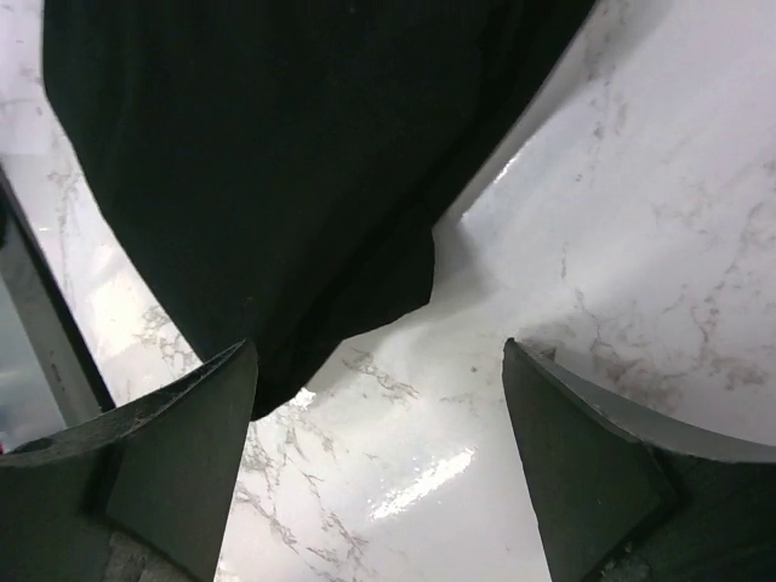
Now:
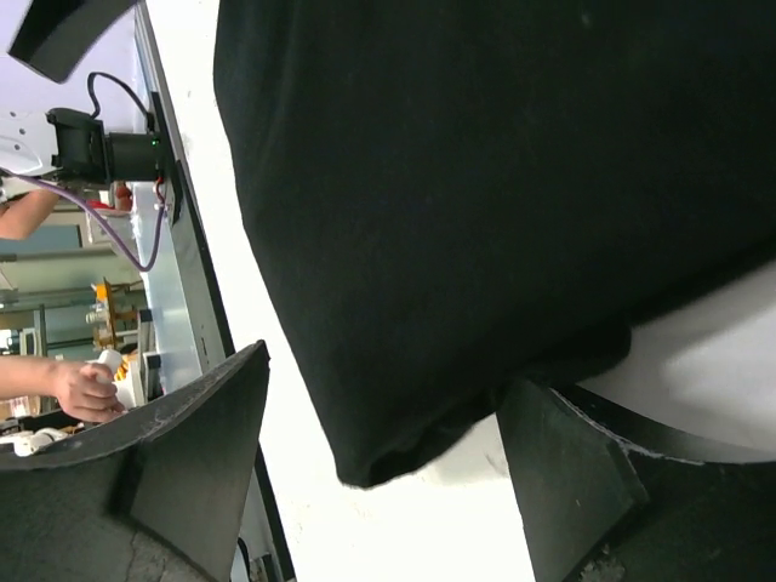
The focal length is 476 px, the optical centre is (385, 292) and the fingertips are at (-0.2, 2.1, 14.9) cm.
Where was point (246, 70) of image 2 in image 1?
[79, 68]
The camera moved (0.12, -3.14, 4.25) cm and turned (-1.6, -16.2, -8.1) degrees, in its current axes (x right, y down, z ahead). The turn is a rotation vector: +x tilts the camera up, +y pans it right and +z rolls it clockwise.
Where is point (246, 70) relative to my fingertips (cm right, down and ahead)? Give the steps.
Match in image 1: (79, 68)
Lens distortion: small, but there's too little parallax to triangulate reliably
Depth by eye ≈ 22.9 cm
Right of the camera ≈ -6.8 cm
Down from the camera ≈ -10.8 cm
Offset = (right, down, depth) - fingertips = (-6.8, -10.8, 22.9) - (-0.2, 2.1, 14.9) = (-6.6, -12.9, 8.0) cm
Would the fingertips close on that exact spot? no
